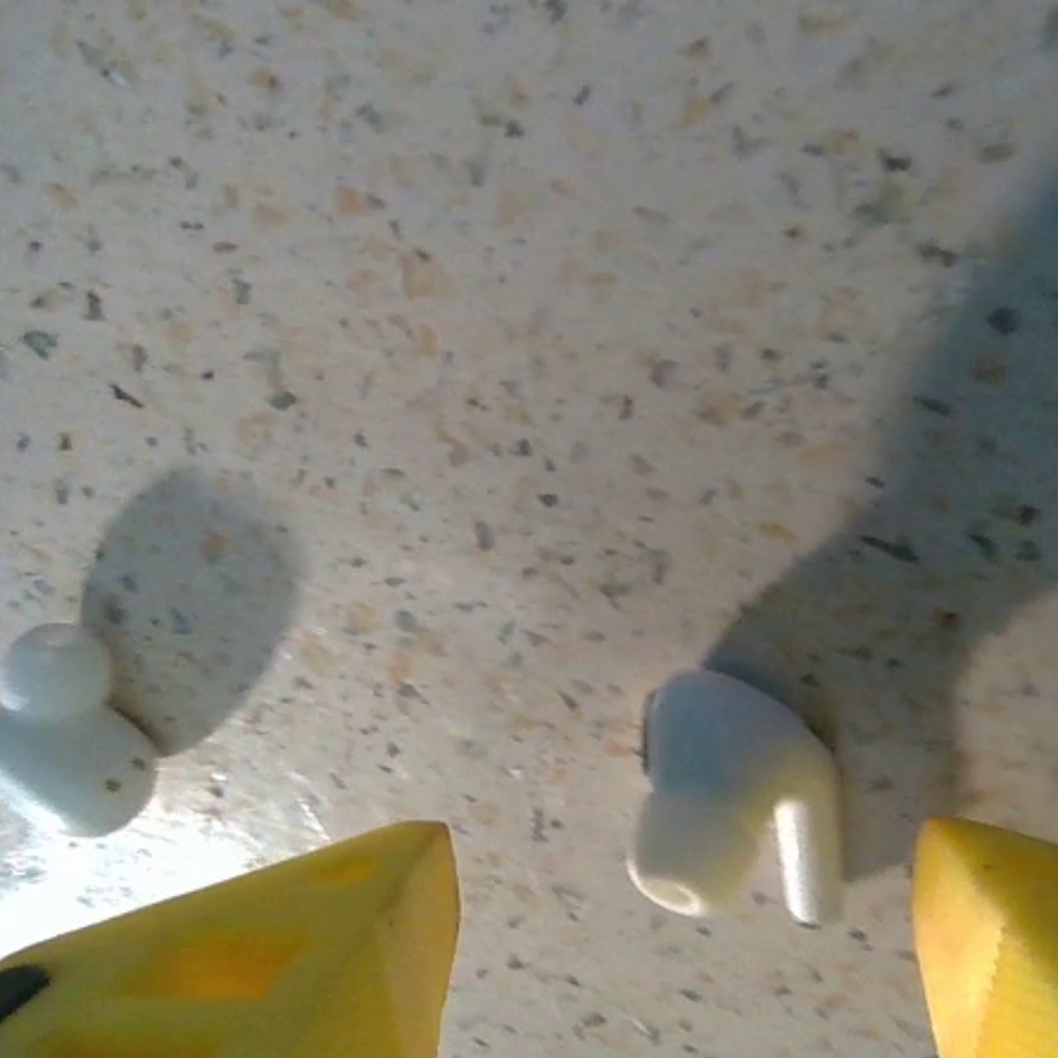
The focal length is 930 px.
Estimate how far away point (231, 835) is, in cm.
12.7
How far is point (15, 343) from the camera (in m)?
0.106
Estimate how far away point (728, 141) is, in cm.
7.8
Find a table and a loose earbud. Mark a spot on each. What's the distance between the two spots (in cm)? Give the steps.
Table: at (621, 229), depth ≈ 8.3 cm
Loose earbud: at (726, 804), depth ≈ 9.0 cm
Difference in the image plane ≈ 5.4 cm
Depth difference = 9.0 - 8.3 = 0.7 cm
Straight-line distance = sqrt(difference in the image plane^2 + depth difference^2) = sqrt(5.4^2 + 0.7^2) = 5.4 cm
